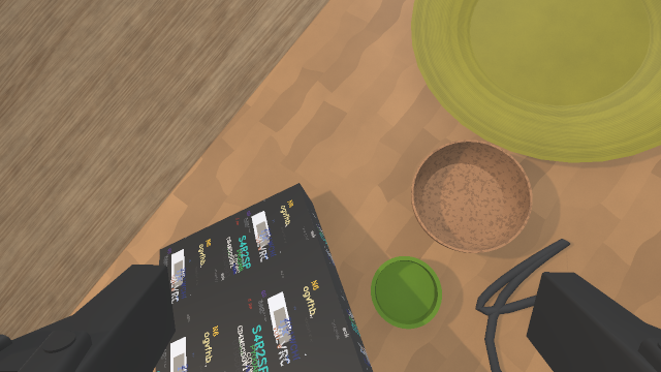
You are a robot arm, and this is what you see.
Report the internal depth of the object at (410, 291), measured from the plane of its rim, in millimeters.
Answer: ~16 millimeters
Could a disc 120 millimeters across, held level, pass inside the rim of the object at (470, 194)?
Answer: No
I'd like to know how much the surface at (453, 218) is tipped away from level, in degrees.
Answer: ~0 deg
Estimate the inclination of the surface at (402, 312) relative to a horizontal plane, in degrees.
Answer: ~0 deg
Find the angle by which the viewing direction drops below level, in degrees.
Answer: ~75 deg
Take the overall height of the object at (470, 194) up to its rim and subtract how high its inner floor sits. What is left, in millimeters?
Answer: ~27 millimeters
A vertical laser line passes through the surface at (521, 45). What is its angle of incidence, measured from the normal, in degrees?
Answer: ~0 deg
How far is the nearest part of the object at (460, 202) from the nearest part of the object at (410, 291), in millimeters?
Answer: ~17 millimeters
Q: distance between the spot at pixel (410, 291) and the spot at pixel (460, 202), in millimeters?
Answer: ~80 millimeters
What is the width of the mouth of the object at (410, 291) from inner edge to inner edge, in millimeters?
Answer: ~45 millimeters
